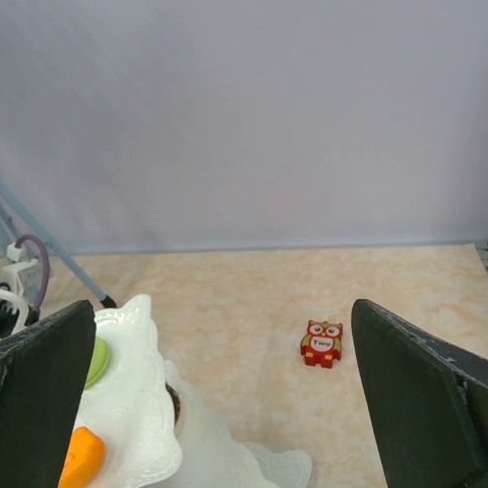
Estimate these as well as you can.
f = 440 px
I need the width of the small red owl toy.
53 mm.
